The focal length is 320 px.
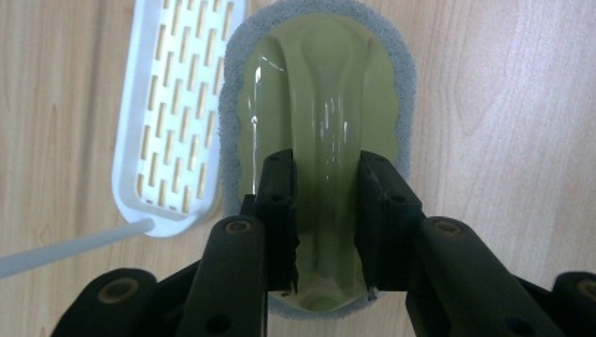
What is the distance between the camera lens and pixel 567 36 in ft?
0.503

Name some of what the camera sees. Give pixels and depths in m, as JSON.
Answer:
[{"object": "white slotted tray", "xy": [177, 108], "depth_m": 0.198}, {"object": "counter", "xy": [512, 102], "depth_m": 0.161}, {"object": "green scrubber", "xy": [317, 102], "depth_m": 0.091}]

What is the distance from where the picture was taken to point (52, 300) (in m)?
0.250

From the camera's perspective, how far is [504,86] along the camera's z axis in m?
0.161

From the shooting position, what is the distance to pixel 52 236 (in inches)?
9.69

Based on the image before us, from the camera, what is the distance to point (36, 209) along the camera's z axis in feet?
0.814

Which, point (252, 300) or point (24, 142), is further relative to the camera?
point (24, 142)

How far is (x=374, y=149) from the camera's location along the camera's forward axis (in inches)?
4.17

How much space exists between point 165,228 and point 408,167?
0.463 feet

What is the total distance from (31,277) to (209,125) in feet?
0.683

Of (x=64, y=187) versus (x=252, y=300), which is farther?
(x=64, y=187)

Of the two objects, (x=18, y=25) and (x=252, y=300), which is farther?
(x=18, y=25)

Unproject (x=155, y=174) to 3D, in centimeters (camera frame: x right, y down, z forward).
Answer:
(-9.2, 0.4, 20.4)

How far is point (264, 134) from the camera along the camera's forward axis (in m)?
0.103

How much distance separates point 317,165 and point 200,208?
0.389ft

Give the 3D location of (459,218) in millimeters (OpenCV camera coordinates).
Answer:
(86, 27, 170)

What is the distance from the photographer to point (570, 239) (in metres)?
0.158

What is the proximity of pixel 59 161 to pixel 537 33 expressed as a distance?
315 mm
